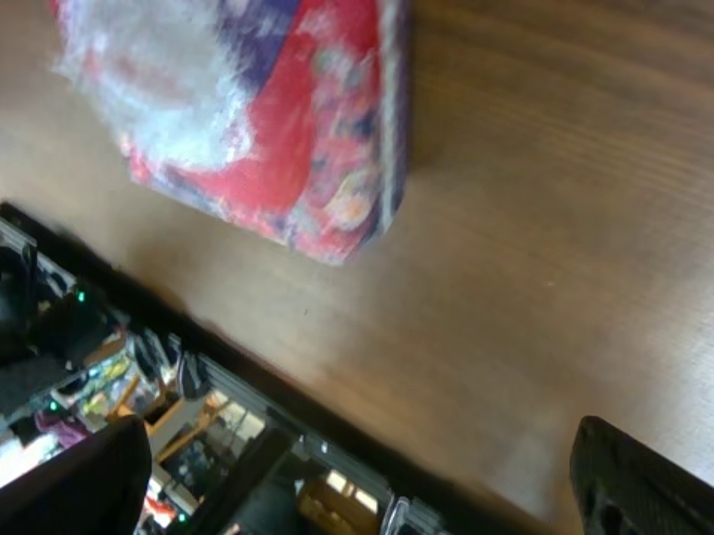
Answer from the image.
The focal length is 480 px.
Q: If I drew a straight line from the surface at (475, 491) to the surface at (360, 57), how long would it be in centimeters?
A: 31.1 centimeters
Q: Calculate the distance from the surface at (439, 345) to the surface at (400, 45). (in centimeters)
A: 15.9 centimeters
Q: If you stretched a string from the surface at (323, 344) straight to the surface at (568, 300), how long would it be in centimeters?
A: 18.1 centimeters
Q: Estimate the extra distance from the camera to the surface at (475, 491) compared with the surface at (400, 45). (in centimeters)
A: 19.8 centimeters
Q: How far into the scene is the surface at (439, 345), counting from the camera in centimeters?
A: 25.5 centimeters
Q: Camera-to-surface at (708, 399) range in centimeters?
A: 17.9 centimeters
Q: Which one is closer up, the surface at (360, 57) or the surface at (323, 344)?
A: the surface at (360, 57)
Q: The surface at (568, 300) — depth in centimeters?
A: 18.8 centimeters
